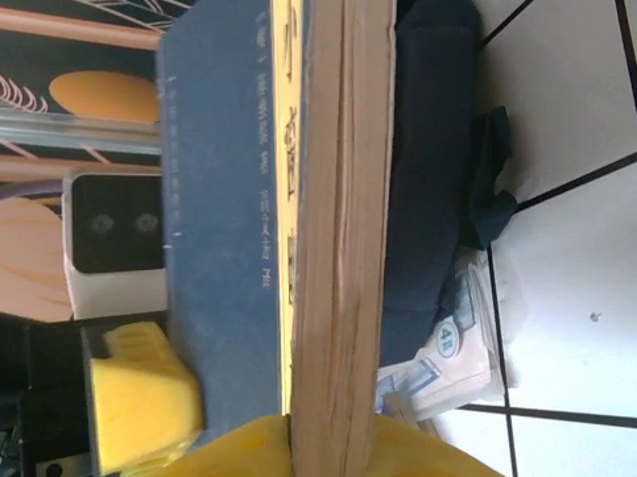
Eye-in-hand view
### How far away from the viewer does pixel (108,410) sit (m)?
0.148 m

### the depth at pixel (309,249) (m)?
0.067 m

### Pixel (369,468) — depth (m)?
0.069 m

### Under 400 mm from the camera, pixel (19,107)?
no

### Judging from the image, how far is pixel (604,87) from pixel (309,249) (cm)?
20.3 cm

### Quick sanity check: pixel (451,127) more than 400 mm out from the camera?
no

